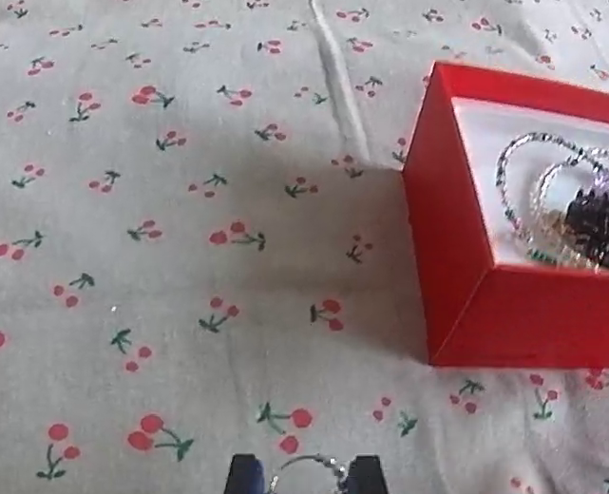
How much farther the surface at (176, 8) is than the surface at (116, 461) from the camera: 0.151 m.
The z-distance from the camera to the surface at (176, 88) is 0.247 m.
The estimated depth of the surface at (200, 155) from the camera is 0.226 m.
The camera is separated from the surface at (514, 310) by 0.159 m.
The surface at (156, 328) has a depth from the camera of 0.174 m.
From the look of it, the surface at (429, 413) is 0.171 m from the camera.
